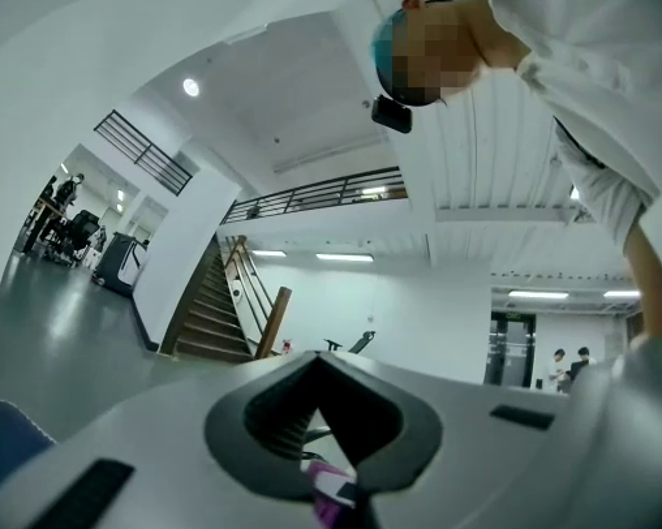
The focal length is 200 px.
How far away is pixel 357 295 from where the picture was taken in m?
3.535

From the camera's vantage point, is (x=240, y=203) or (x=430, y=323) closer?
(x=430, y=323)

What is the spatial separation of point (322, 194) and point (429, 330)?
2886 mm

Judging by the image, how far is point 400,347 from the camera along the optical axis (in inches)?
110.35

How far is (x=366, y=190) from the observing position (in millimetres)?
3168

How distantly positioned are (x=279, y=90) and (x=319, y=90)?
102.2 centimetres

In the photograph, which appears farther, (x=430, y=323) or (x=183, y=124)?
(x=183, y=124)

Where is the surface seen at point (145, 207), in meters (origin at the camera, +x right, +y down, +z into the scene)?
(-4.824, -1.446, 3.776)

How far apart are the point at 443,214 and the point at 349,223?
126.4 centimetres

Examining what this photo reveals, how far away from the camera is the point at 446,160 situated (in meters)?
1.643

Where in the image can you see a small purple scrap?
(329, 493)

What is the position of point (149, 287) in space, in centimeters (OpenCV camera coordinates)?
(-245.4, 34.0, 205.9)

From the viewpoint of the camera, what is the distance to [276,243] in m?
4.393

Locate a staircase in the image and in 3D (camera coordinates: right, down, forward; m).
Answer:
(210, 299), at (-1.858, 0.554, 2.724)

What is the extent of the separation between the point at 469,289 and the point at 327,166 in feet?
16.018

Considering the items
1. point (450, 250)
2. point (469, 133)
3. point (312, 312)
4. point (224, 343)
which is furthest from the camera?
point (312, 312)

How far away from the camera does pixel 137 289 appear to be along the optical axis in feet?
7.751

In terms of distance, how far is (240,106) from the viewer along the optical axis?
161.83 inches

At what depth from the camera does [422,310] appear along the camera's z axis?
2.896 meters
